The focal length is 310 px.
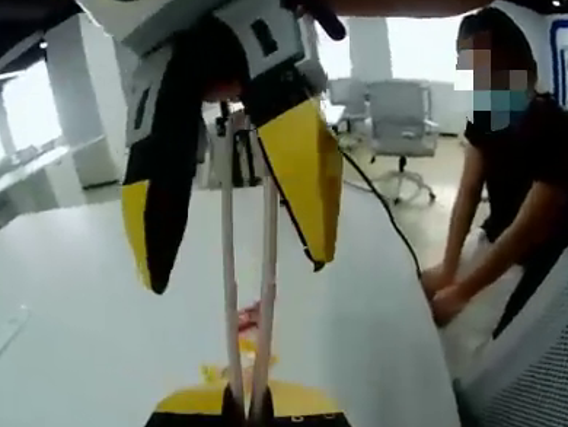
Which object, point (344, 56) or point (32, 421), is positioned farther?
point (344, 56)

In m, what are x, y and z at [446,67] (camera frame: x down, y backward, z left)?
(-2.293, -3.904, -2.552)

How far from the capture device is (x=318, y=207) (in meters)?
0.094

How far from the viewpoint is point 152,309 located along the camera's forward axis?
0.364 metres

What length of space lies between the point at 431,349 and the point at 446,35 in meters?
5.094

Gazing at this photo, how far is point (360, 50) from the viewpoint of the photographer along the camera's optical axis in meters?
4.022

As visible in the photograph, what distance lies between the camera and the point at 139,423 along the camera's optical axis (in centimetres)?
21.3

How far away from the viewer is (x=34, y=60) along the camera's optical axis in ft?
10.973

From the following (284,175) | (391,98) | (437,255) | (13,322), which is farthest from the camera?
(391,98)

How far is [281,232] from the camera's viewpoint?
52.2 cm

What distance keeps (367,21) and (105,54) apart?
3824 mm

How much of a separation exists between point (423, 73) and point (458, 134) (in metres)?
1.103

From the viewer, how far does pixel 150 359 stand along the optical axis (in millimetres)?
287

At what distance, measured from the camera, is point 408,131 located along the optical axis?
8.202 feet

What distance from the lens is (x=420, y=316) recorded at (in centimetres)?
31.9

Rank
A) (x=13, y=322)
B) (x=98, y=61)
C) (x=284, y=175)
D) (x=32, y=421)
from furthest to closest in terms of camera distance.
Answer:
(x=98, y=61)
(x=13, y=322)
(x=32, y=421)
(x=284, y=175)

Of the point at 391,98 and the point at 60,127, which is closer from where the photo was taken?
the point at 391,98

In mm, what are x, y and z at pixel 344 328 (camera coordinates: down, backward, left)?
(124, -317, -69)

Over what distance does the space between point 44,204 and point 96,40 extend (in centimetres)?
263.6

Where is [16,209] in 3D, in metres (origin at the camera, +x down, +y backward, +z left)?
(-0.135, -2.163, 2.570)

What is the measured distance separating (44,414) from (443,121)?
17.028 feet

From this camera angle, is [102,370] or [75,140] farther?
[75,140]

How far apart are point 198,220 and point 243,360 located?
36.6 cm
